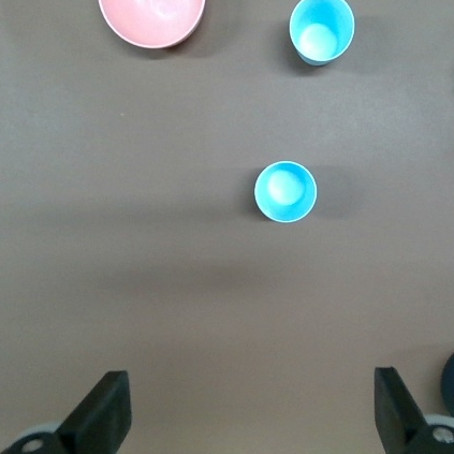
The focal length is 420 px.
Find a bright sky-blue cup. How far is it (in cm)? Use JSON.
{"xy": [323, 22], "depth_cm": 53.9}
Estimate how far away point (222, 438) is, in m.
0.671
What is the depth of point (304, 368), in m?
0.645
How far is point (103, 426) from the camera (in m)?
0.126
